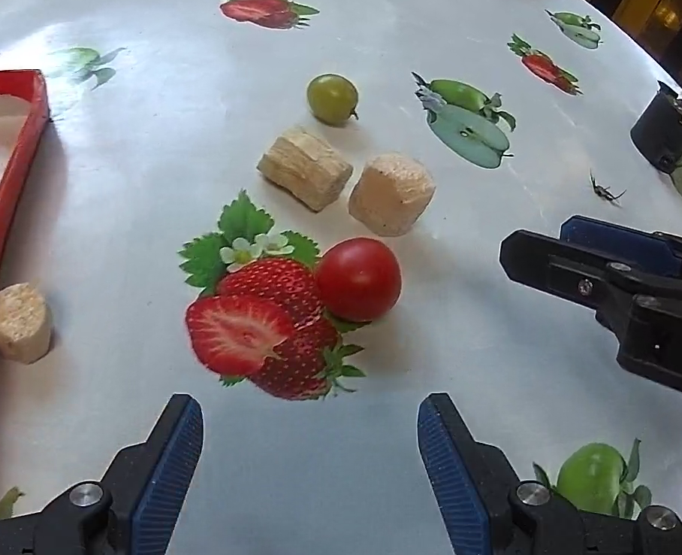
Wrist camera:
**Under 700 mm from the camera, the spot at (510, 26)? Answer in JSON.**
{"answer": true}

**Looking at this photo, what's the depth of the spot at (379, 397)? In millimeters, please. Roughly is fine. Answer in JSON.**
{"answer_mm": 169}

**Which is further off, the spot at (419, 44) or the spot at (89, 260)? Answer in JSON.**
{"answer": "spot at (419, 44)"}

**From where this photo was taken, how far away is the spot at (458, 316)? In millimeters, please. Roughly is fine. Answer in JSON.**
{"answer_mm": 198}

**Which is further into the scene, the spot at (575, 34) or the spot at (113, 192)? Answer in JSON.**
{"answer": "spot at (575, 34)"}

